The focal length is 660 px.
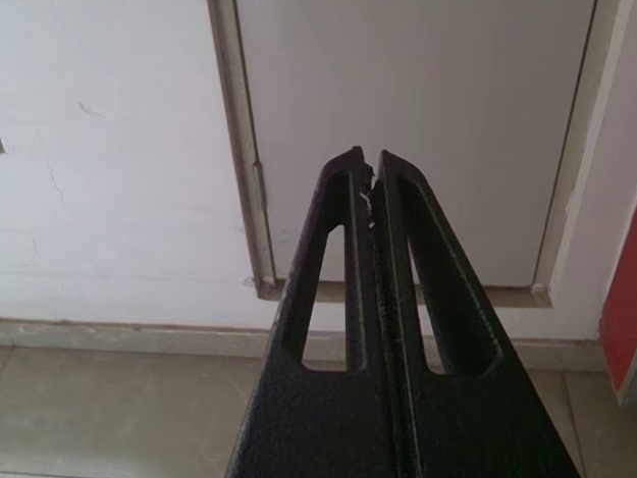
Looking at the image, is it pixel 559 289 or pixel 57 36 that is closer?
pixel 57 36

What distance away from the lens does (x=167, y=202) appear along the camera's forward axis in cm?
120.1

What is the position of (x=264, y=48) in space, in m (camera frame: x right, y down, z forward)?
(-0.084, -0.292, 1.000)

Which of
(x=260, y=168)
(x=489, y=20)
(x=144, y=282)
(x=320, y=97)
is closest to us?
(x=489, y=20)

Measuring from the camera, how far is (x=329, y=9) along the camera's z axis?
37.28 inches

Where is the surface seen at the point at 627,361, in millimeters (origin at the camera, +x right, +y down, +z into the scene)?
(511, 201, 1125)

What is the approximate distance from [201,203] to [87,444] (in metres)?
0.57

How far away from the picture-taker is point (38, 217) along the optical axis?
1.27 meters

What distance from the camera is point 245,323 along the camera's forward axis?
4.685 ft

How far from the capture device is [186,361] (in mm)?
1482

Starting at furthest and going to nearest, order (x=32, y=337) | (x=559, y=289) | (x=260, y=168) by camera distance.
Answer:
(x=32, y=337), (x=559, y=289), (x=260, y=168)

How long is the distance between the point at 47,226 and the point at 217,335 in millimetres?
420

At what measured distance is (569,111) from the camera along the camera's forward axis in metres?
1.03

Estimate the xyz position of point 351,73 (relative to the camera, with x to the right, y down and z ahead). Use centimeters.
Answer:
(4.8, -25.7, 101.7)

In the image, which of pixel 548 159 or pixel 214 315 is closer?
pixel 548 159

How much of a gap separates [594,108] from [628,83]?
0.211 feet

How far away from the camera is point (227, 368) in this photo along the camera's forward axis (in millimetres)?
1464

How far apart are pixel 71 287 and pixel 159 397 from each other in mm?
296

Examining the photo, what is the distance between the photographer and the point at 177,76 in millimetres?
1014

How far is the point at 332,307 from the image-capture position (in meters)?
1.36

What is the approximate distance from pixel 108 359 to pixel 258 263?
1.475 feet

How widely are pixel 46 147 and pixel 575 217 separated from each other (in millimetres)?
915

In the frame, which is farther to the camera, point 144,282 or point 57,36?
point 144,282
